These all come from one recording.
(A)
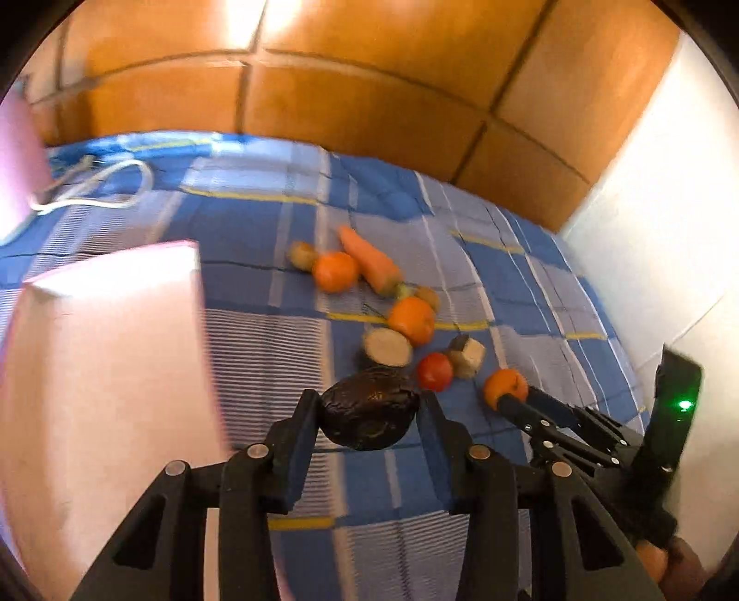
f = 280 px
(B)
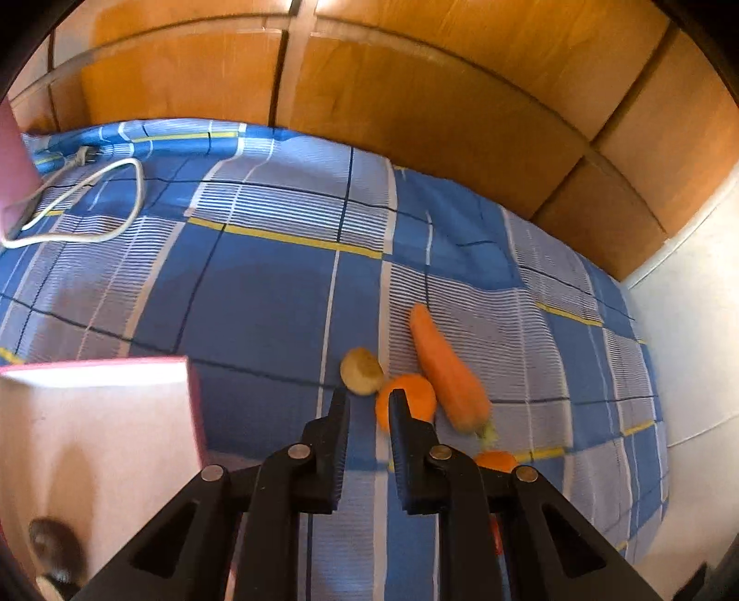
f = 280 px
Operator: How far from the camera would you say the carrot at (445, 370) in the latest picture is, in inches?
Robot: 7.0in.
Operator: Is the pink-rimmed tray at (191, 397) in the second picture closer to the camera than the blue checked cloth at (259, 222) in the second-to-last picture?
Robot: Yes.
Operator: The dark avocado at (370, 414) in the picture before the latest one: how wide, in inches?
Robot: 1.7in.
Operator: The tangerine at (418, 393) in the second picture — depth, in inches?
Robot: 6.1in.
